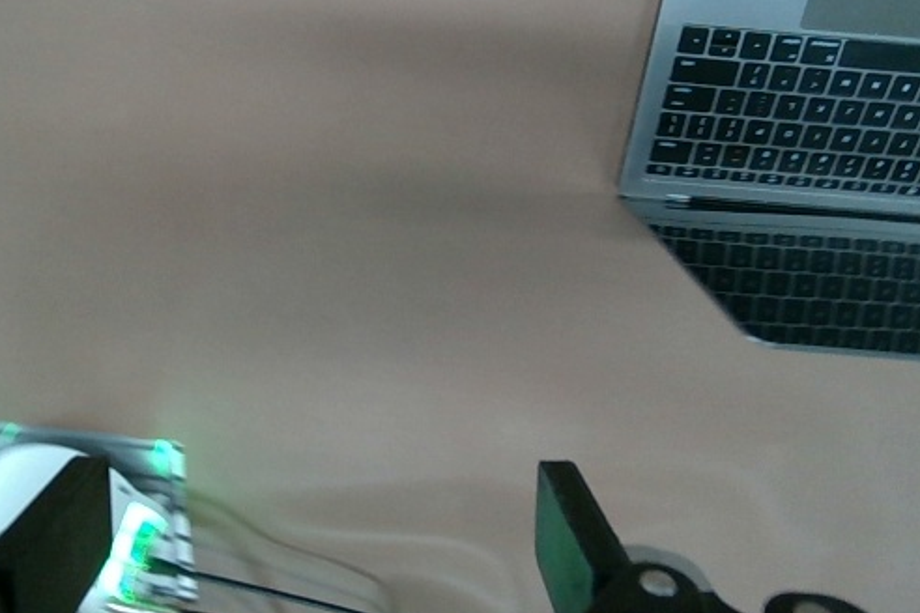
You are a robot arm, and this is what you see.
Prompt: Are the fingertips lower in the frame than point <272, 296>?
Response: yes

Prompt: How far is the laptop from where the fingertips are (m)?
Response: ~0.43 meters

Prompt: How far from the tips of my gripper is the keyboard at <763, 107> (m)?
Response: ~0.41 meters

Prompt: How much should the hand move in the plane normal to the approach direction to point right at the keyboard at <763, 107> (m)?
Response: 0.26 meters right; 0.10 meters up

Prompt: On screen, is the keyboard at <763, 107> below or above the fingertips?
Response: above

